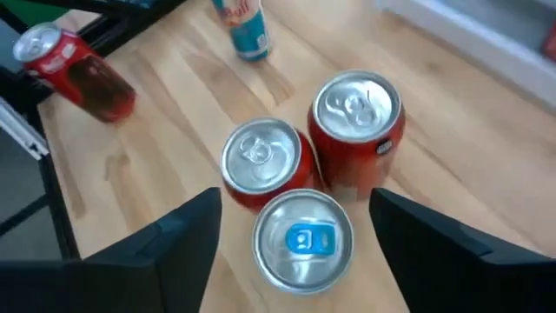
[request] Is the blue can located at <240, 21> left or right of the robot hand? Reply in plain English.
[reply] To bring the tool in line with the blue can located at <240, 21>, nudge it left.
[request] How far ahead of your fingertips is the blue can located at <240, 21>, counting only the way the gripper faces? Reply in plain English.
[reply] In the gripper's forward direction, the gap from the tips to the blue can located at <240, 21> measures 25.4 cm.
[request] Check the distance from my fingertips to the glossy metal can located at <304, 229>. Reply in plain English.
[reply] The glossy metal can located at <304, 229> is located 4.1 cm from the end effector's fingertips.
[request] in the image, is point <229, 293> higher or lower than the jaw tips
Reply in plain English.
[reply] In the image, point <229, 293> appears lower than the jaw tips.
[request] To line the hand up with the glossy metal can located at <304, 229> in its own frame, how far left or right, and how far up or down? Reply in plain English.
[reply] In the gripper frame, pointing the fingers straight at the glossy metal can located at <304, 229> calls for a shift of 0.3 cm right and 3.1 cm down.
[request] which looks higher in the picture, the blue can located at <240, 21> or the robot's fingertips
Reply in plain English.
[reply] In the picture, the blue can located at <240, 21> appears higher than the robot's fingertips.
